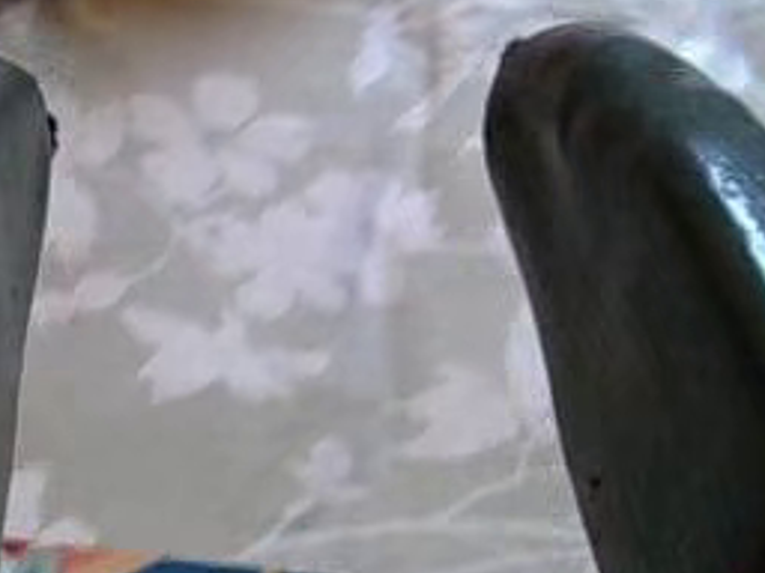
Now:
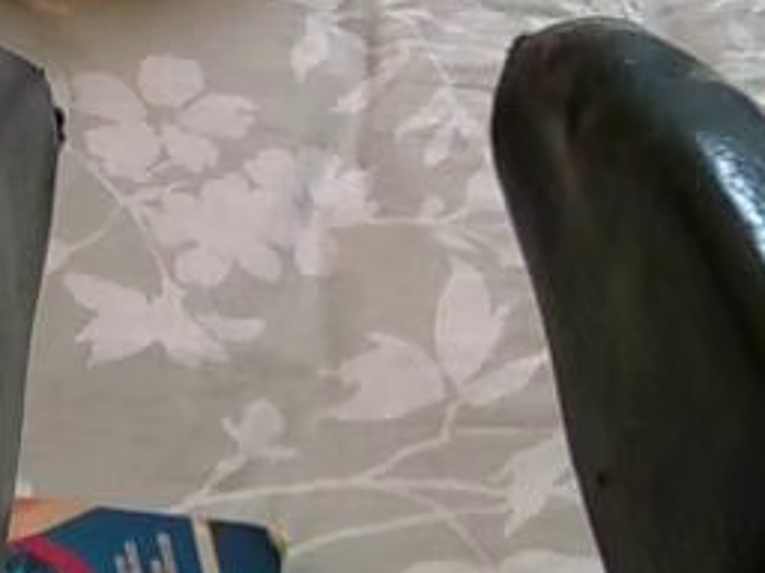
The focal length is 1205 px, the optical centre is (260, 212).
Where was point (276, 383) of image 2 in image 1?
[342, 420]
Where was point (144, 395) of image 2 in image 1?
[208, 435]
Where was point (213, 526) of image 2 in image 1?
out of view
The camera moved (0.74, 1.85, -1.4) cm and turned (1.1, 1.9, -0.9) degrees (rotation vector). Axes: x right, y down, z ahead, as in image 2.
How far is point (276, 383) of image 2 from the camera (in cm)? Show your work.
In image 1: (342, 420)
Lens distortion: small
With the camera's turn undone = (342, 420) rotated by (-1.1, -1.9, 0.9) degrees = (299, 444)
Shift in y = 444 - 383 = 61 px
Pixels from centre = 444 - 212 = 232 px
Depth = (focal length * move down - pixels from centre * move ahead) / shift = (1205 * 1.85 - 232 * (-1.4)) / 61 = (2229.25 - (-324.8)) / 61 = 2554.05 / 61 = 41.9 cm
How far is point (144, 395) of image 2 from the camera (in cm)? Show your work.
In image 1: (208, 435)
Lens distortion: small
With the camera's turn undone = (208, 435) rotated by (-1.1, -1.9, 0.9) degrees = (164, 458)
Shift in y = 458 - 395 = 63 px
Pixels from centre = 458 - 212 = 246 px
Depth = (focal length * move down - pixels from centre * move ahead) / shift = (1205 * 1.85 - 246 * (-1.4)) / 63 = (2229.25 - (-344.4)) / 63 = 2573.65 / 63 = 40.9 cm
